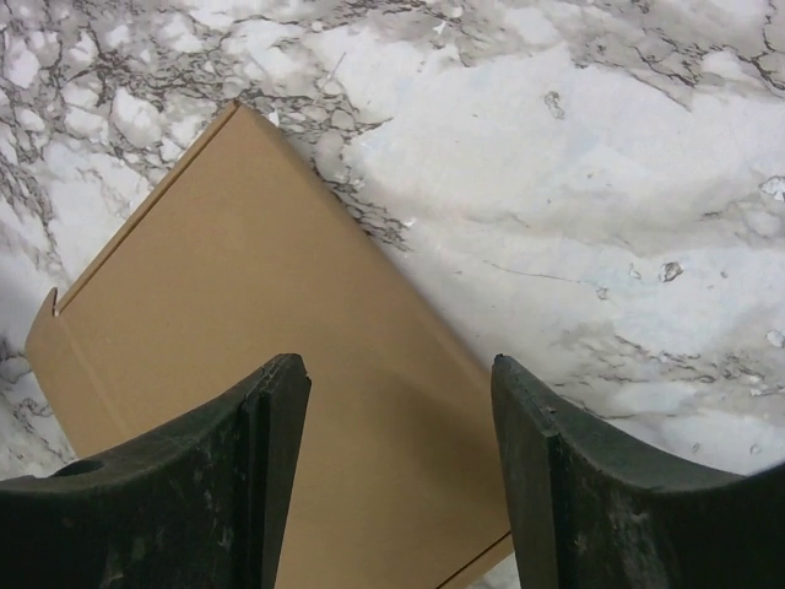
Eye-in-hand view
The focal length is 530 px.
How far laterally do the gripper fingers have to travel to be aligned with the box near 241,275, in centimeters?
left: 6.4 cm
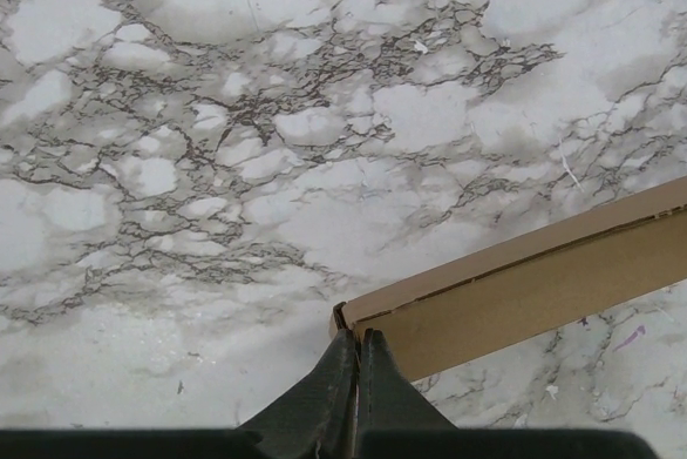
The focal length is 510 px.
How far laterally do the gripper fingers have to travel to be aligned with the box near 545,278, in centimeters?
right: 6.4 cm
